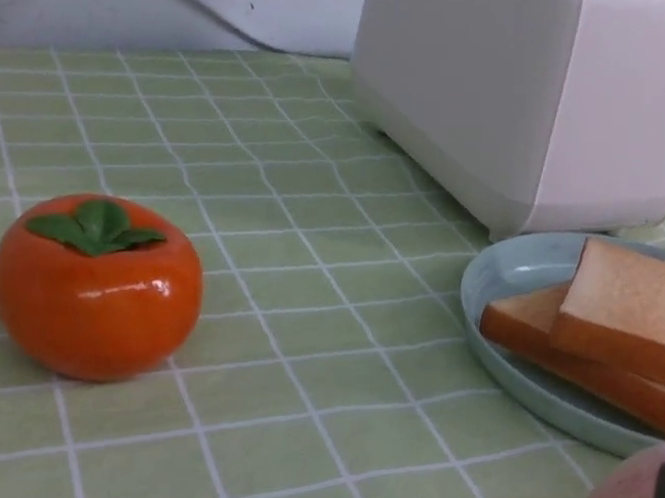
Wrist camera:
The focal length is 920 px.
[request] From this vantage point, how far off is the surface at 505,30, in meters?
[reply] Estimated at 0.497 meters.
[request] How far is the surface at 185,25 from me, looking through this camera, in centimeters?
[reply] Somewhere near 79.0 centimeters.
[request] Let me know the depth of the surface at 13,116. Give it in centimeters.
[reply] Somewhere near 62.2 centimeters.
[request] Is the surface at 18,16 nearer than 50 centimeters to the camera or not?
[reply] No
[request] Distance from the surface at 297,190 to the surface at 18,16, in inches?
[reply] About 12.0 inches apart.
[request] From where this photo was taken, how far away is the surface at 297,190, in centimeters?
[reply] It's 59.5 centimeters away.
